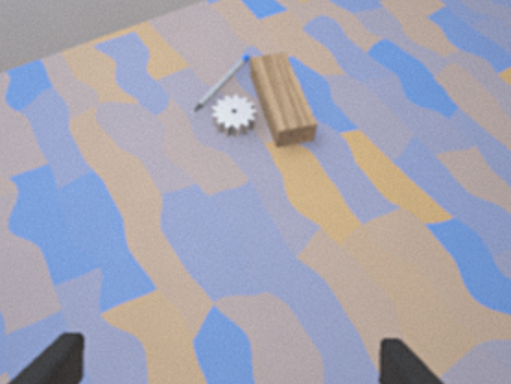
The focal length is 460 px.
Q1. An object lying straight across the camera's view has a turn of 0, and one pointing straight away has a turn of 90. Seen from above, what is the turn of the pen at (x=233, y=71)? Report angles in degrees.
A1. 57

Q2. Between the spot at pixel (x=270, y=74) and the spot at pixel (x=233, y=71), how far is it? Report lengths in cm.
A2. 5.6

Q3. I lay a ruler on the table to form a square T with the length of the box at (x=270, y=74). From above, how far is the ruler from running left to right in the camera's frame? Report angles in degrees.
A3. 19

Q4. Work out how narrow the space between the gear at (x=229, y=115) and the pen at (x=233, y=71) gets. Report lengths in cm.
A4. 1.6

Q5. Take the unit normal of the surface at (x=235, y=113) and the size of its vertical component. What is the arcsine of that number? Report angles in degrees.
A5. 90

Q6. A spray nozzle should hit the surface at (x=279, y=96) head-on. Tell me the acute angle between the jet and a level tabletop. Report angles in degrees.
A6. 89

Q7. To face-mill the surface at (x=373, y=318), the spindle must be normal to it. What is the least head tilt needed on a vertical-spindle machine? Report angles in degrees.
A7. 0

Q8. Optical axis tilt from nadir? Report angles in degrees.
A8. 32

